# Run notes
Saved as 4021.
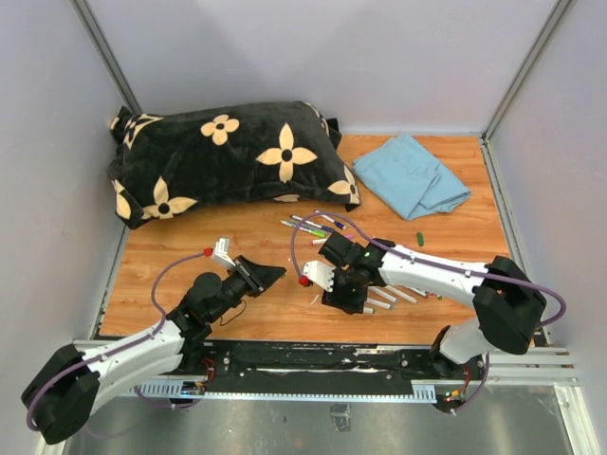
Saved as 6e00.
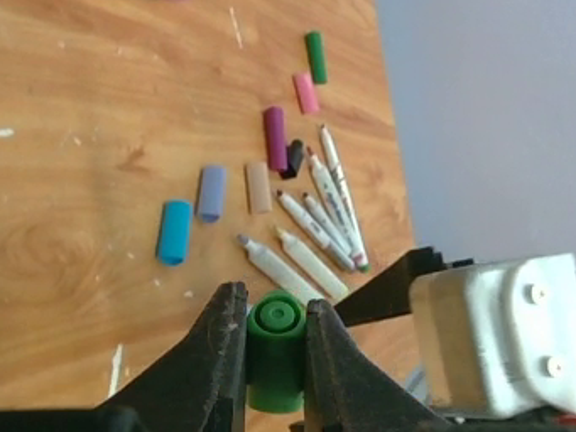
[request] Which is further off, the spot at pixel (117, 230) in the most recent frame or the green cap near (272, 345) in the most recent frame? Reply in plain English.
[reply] The spot at pixel (117, 230) in the most recent frame is further away.
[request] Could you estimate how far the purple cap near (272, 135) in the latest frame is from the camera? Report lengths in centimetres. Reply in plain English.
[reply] About 43.6 centimetres.
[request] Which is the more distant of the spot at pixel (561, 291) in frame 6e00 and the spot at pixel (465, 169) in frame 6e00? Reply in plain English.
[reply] Probably the spot at pixel (465, 169) in frame 6e00.
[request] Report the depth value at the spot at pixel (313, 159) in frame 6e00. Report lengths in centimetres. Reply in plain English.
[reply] I'd say 49.6 centimetres.
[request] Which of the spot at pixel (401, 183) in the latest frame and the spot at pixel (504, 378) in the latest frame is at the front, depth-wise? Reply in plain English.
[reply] The spot at pixel (504, 378) in the latest frame is closer to the camera.
